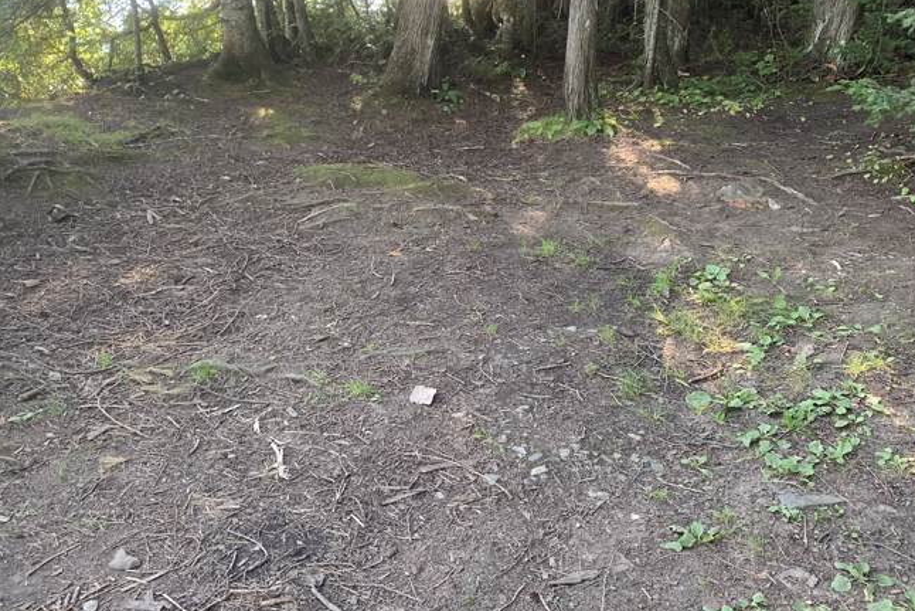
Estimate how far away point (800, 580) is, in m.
2.838
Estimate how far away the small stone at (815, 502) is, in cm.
323.2
